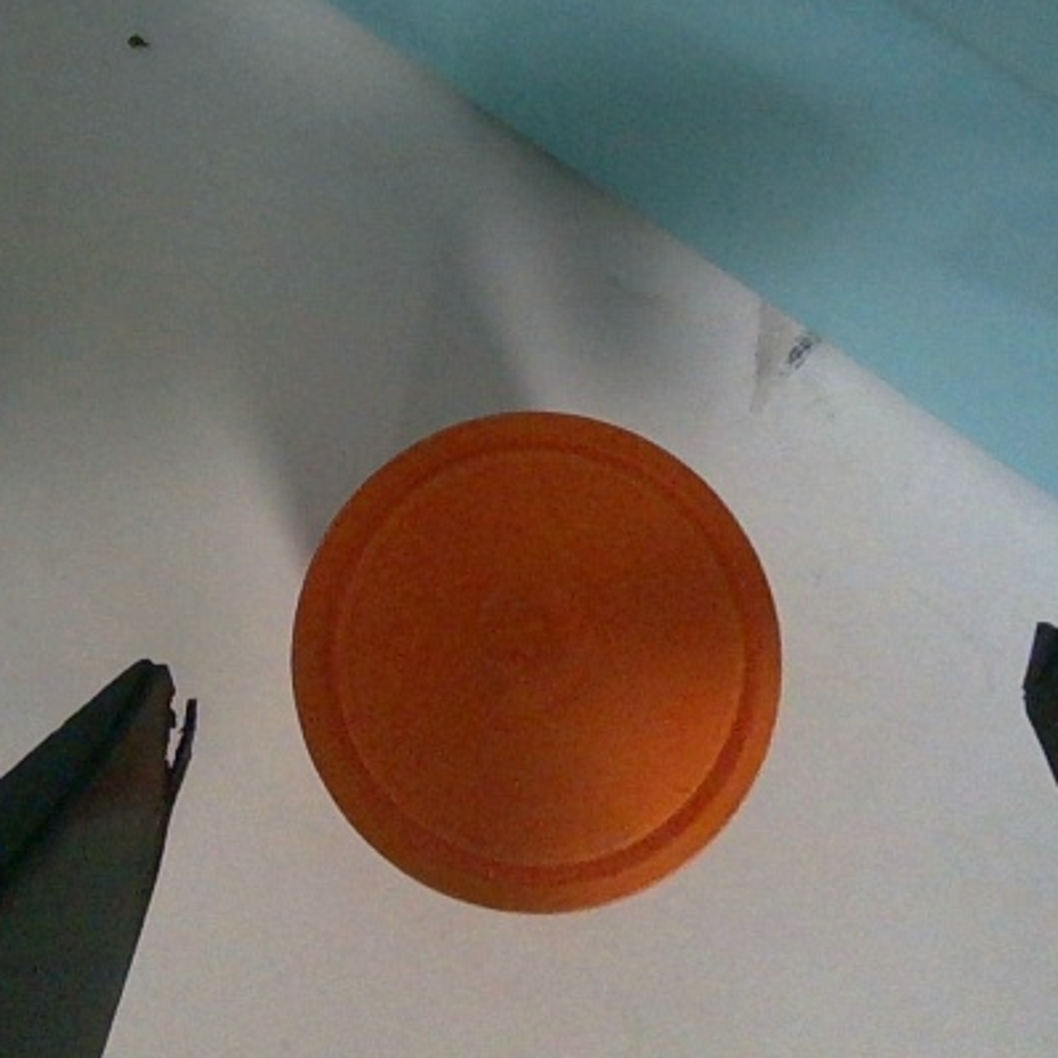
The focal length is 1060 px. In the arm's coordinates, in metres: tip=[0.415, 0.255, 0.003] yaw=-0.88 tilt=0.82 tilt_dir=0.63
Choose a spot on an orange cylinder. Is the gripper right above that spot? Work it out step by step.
Orange cylinder: at (535, 663)
Where the gripper would land: (557, 670)
Gap right in the image ≈ -0.002 m
Gap up in the image ≈ 0.001 m
Image right, in the arm's axes = (cos(yaw), sin(yaw)) = (cos(-0.88), sin(-0.88)) = (0.637, -0.771)
Image up, in the arm's axes = (-sin(yaw), cos(yaw)) = (0.771, 0.637)
Move = gap right × image right + gap up × image up = -0.002 × (0.637, -0.771) + 0.001 × (0.771, 0.637) = (-0.001, 0.002) m
Goal = tip + move = (0.415, 0.255) + (-0.001, 0.002) = (0.414, 0.257) m
Distance to move = √((-0.001)² + 0.002²) = 0.002 m
Lined up (within 0.02 m)? 0.002 < 0.02, so yes
